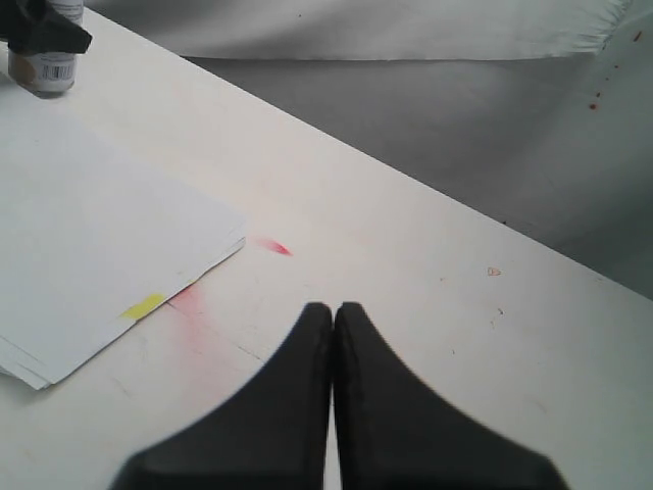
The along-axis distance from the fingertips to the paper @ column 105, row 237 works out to 25 centimetres.
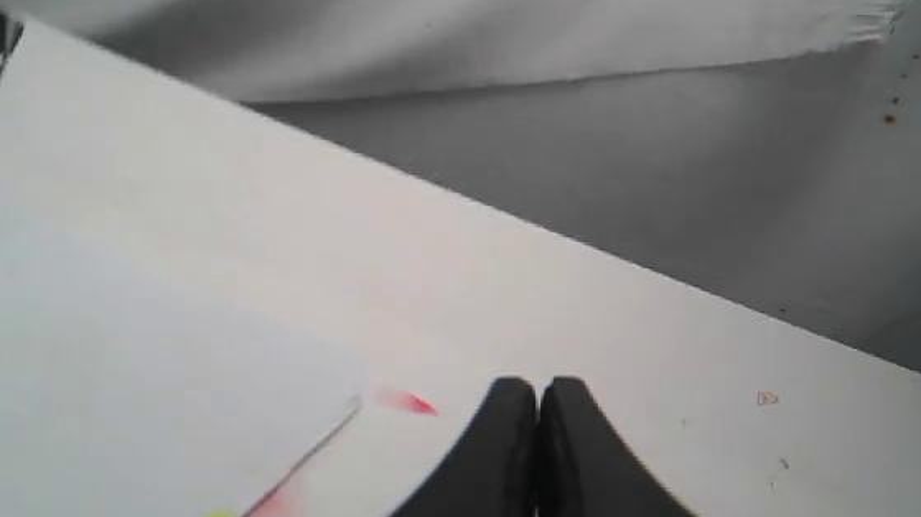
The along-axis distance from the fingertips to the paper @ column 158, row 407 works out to 24 centimetres.
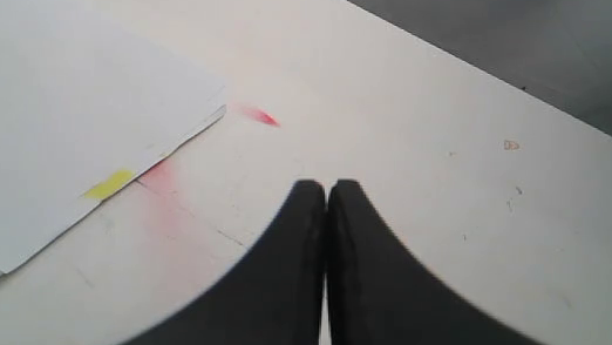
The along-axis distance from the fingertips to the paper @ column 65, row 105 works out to 25 centimetres.
